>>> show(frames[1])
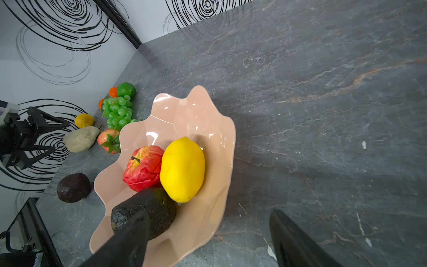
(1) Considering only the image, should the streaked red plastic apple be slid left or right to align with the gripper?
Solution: Right
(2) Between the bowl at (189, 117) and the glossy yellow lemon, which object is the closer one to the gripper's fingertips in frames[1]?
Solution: The glossy yellow lemon
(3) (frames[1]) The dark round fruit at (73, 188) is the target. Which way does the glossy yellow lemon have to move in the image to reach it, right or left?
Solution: Left
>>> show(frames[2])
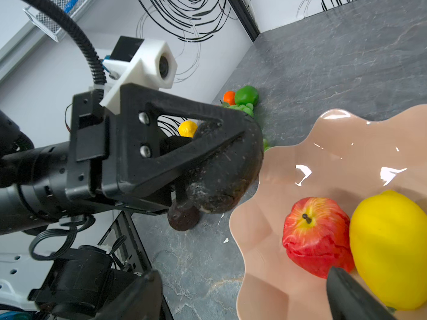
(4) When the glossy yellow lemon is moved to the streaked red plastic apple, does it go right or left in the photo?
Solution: Left
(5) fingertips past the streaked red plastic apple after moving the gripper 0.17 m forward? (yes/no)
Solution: Yes
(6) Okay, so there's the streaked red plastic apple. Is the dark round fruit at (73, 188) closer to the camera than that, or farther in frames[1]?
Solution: Farther
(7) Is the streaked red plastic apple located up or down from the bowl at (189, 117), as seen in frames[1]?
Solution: Down
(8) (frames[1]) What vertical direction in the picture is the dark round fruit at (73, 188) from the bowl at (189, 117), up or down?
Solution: Down
